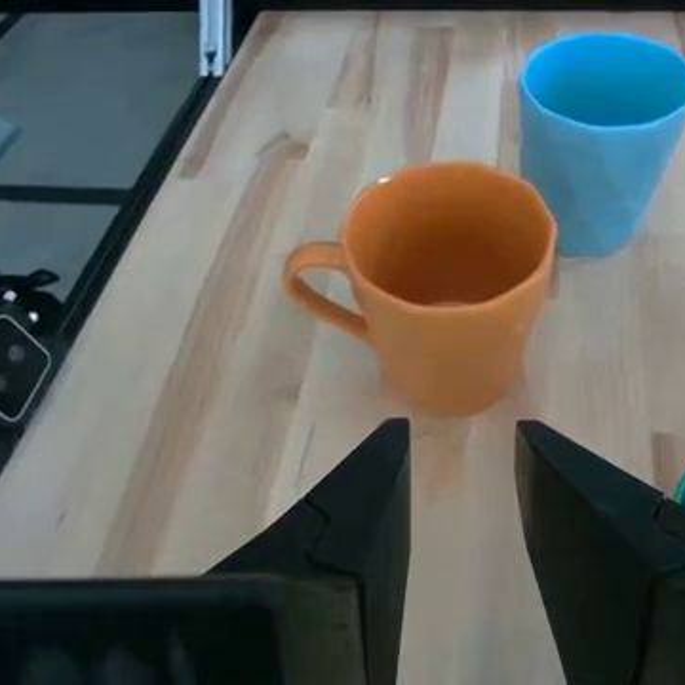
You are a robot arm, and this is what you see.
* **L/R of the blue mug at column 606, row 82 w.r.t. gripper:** Right
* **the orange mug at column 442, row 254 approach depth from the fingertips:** 20.0 centimetres
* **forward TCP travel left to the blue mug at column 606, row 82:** 27.6 centimetres
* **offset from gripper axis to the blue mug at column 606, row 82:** Right: 9.3 centimetres, up: 7.1 centimetres
